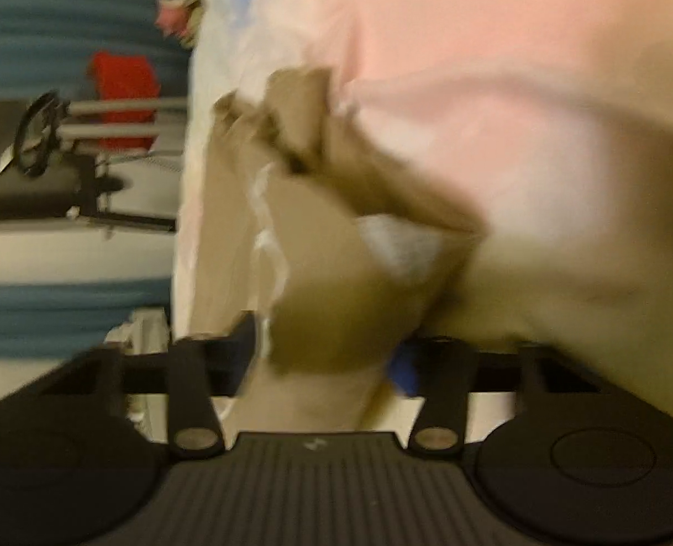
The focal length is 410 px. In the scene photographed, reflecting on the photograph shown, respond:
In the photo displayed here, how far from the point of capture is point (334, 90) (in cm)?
17.5

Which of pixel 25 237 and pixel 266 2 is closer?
pixel 266 2

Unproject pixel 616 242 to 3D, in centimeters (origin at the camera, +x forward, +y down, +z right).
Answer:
(8.1, -0.5, 6.6)

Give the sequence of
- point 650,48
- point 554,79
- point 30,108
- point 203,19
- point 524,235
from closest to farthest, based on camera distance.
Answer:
point 650,48 → point 554,79 → point 524,235 → point 203,19 → point 30,108

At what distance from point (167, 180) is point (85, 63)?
2.023ft

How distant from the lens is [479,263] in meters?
0.120

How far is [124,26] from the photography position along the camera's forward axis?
3.633 feet

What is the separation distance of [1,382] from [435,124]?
2.326 m

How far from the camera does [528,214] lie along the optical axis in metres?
0.102

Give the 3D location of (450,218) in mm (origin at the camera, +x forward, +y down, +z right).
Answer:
(122, -16, 35)

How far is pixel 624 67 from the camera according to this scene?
67 mm

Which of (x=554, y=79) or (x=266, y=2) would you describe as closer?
(x=554, y=79)

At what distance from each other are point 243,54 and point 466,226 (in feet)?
0.885

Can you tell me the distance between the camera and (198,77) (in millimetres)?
436

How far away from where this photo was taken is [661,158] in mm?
66

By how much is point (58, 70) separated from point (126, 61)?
0.441 meters

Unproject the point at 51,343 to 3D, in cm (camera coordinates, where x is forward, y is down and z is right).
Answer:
(168.5, 40.0, -141.3)

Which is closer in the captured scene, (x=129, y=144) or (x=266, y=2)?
(x=266, y=2)

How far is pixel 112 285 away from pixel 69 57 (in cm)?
105.3

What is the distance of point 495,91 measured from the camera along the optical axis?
10.3cm

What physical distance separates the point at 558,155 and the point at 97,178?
5.735ft

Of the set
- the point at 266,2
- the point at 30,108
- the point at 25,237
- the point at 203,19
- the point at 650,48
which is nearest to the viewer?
the point at 650,48

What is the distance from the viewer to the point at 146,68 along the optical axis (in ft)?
3.190
